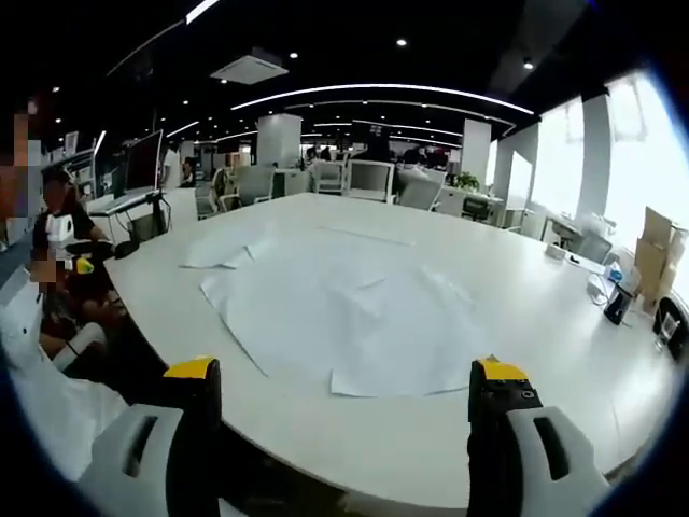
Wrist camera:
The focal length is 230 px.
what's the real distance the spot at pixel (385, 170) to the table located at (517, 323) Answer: They're about 6.6 feet apart.
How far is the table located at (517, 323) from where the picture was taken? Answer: Somewhere near 1.0 feet.
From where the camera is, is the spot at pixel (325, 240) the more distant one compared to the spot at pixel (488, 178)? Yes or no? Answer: no
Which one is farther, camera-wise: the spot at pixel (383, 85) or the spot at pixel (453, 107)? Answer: That would be the spot at pixel (453, 107).
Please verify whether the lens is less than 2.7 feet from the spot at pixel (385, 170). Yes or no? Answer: no
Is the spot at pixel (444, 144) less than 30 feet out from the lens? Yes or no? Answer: yes
